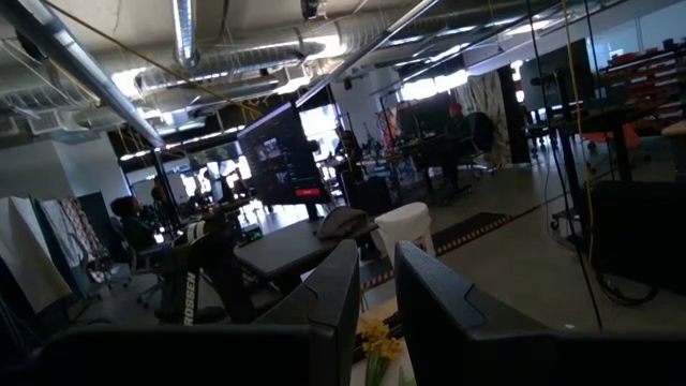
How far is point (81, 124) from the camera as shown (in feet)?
13.65

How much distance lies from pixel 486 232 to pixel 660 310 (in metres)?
1.69

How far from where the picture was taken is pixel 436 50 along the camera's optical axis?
517.0cm

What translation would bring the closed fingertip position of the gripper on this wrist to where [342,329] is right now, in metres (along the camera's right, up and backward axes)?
(-0.011, -0.005, 0.049)

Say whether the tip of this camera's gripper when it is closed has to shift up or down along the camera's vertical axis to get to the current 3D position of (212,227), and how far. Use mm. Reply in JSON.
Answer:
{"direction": "down", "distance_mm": 39}

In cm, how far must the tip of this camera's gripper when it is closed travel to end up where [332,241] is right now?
114.2

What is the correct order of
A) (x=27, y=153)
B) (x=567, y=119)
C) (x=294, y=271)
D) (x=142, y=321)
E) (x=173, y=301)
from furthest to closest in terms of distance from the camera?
1. (x=27, y=153)
2. (x=142, y=321)
3. (x=567, y=119)
4. (x=294, y=271)
5. (x=173, y=301)

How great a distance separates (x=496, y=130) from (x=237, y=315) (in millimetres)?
5189

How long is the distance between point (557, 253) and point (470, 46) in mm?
3524

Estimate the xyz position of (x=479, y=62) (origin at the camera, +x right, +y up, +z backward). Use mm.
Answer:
(1914, 1879, -4986)

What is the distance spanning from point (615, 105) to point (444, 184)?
2662 millimetres

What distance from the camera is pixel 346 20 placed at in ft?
14.44

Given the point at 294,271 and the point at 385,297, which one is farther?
the point at 385,297

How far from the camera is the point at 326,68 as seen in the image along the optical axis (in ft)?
16.37

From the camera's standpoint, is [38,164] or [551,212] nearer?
[551,212]

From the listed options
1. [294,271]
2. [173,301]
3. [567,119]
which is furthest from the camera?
[567,119]

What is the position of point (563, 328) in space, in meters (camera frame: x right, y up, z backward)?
(1.181, -0.726, -1.890)

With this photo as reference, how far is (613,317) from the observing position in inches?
73.45

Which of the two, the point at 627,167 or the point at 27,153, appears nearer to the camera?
the point at 627,167

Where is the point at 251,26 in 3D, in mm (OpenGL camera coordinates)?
(-1062, 1903, -3955)

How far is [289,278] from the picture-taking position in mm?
1136

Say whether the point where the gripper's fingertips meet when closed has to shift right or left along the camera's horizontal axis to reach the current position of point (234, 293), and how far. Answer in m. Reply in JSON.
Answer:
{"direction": "left", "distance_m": 0.214}

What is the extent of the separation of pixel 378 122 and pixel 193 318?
489.8 cm

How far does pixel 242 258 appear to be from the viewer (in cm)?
137.0

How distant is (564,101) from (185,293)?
270.7cm

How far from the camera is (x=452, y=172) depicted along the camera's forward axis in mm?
4922

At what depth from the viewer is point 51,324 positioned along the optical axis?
355.9cm
